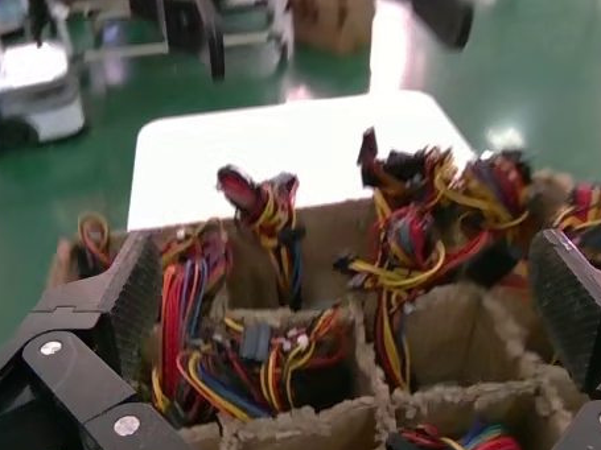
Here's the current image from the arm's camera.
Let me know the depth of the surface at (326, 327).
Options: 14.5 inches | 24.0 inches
14.5 inches
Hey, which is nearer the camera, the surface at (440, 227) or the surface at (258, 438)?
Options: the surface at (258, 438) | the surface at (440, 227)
the surface at (258, 438)
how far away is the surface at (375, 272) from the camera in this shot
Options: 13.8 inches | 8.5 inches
13.8 inches
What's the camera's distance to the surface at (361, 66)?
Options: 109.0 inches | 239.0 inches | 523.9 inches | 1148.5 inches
109.0 inches
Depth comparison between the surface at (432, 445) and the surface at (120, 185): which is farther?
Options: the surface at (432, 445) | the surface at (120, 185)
the surface at (120, 185)
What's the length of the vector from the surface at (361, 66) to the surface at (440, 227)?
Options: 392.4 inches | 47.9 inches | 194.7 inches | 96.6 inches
96.6 inches
